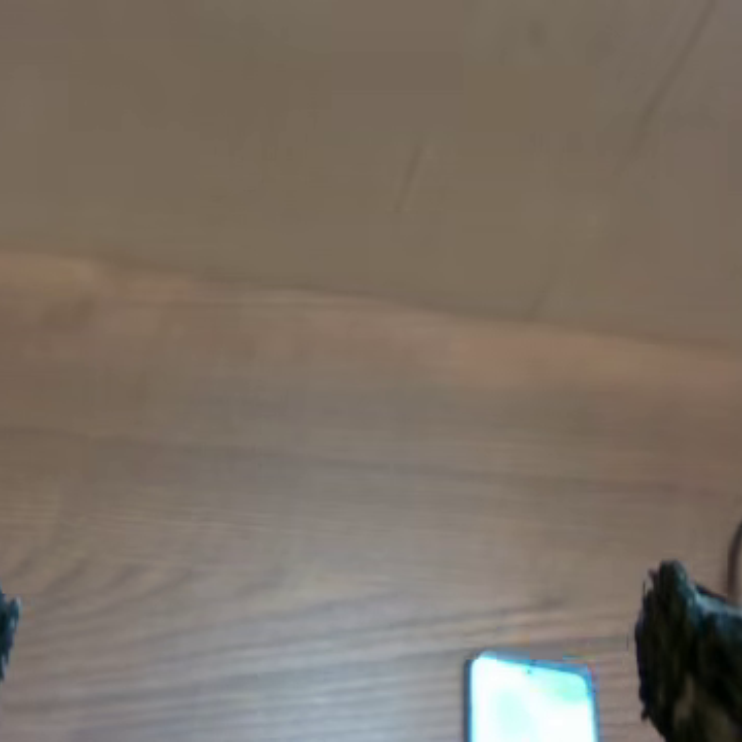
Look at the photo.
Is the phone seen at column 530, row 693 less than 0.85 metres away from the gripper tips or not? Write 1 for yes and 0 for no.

1

